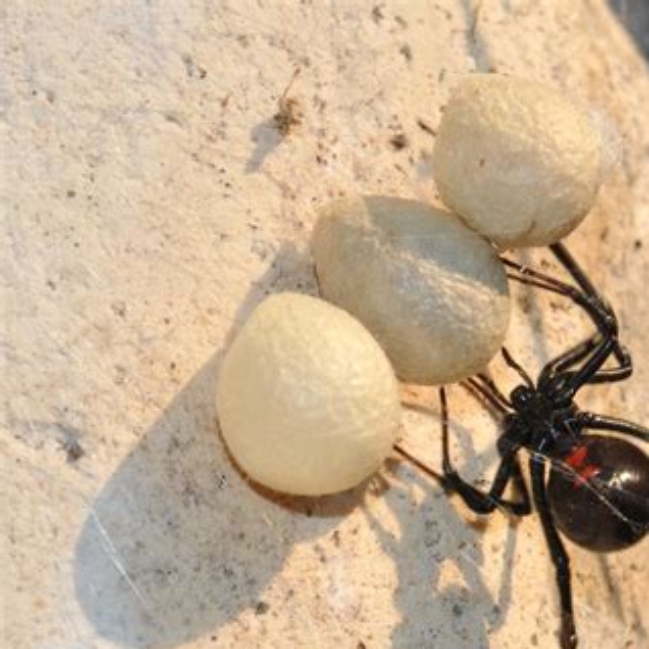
depth of the cluster of egg sacs
11.6 centimeters.

ok so the white egg sac at (307, 398) and the black widow spider, which one is further away from the camera in this shot
The black widow spider.

The point at (496, 35) or the point at (74, 433): which one is nearer the camera?
The point at (74, 433).

Looking at this photo, what's the depth of the point at (21, 21)?
11.7 centimeters.

The point at (241, 368) is how far from the camera?
11.2 centimeters.

Estimate the real-world distance between the white egg sac at (307, 398) and the cluster of egg sacs at (405, 288).
1.0 centimeters.

